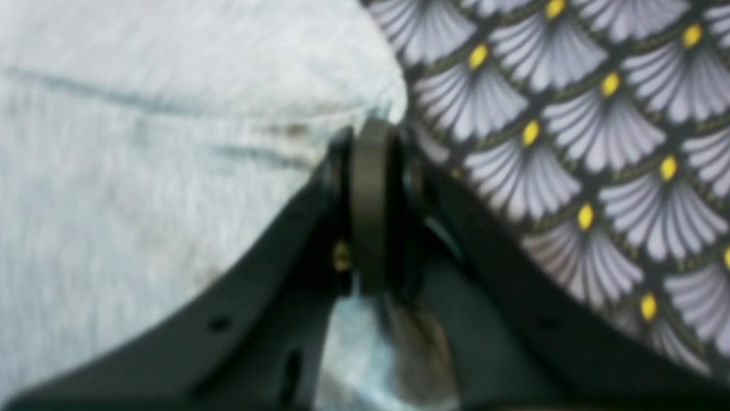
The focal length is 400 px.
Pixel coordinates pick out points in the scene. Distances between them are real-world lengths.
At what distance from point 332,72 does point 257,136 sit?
0.101 ft

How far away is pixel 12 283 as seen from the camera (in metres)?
0.14

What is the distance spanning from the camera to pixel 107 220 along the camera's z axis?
0.13 metres

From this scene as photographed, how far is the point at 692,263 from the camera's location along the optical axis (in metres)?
0.11

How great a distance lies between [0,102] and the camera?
0.461 feet

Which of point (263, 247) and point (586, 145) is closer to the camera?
point (263, 247)

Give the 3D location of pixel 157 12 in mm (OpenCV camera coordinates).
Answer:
(-69, -64, 134)

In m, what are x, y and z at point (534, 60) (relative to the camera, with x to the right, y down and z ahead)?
(0.050, -0.043, 0.115)

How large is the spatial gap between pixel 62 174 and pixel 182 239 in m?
0.05

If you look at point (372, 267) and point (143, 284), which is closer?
point (372, 267)

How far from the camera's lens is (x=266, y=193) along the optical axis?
0.413 feet

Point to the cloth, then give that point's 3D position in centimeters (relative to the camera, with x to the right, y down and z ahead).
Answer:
(100, 142), at (-8.6, -2.1, 13.5)

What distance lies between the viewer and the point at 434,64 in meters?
0.12

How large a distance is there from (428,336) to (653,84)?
0.10 meters

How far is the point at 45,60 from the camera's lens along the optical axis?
0.455 ft

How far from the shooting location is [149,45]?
0.439 feet

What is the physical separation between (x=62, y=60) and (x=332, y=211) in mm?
117
